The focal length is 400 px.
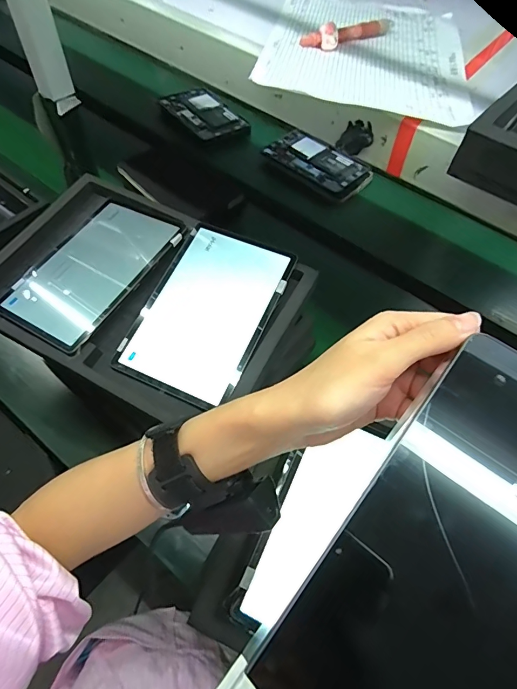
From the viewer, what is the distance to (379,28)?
18.49 inches

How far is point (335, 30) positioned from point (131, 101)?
129.2 centimetres

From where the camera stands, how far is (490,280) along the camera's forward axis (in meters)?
1.067

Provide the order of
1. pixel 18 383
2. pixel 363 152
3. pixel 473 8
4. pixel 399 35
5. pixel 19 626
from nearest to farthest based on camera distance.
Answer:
pixel 19 626 < pixel 363 152 < pixel 399 35 < pixel 473 8 < pixel 18 383

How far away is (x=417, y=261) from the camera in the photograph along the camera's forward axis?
1156mm

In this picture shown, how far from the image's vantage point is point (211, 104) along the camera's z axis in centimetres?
125.2

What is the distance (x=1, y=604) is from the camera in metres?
0.218

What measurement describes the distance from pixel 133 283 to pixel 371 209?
0.826 meters

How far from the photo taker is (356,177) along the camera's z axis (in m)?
1.085

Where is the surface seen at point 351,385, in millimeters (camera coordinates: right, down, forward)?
(46, 20, 202)

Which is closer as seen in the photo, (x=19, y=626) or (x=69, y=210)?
(x=19, y=626)

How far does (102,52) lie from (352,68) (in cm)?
120.5

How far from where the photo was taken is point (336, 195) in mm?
1035

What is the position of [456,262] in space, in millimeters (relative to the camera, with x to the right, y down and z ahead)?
(546, -227, 1111)

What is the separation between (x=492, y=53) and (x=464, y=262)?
0.705 metres

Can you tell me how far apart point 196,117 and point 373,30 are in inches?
33.60

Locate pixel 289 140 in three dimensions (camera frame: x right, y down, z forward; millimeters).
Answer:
(90, -590, 1170)

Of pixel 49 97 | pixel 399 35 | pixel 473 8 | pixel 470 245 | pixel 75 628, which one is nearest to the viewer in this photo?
pixel 75 628

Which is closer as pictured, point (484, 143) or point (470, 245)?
point (484, 143)

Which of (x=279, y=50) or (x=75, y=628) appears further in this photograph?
(x=279, y=50)

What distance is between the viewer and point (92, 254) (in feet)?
2.070

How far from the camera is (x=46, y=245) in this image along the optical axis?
628 mm

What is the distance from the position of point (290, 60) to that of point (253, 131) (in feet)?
2.892
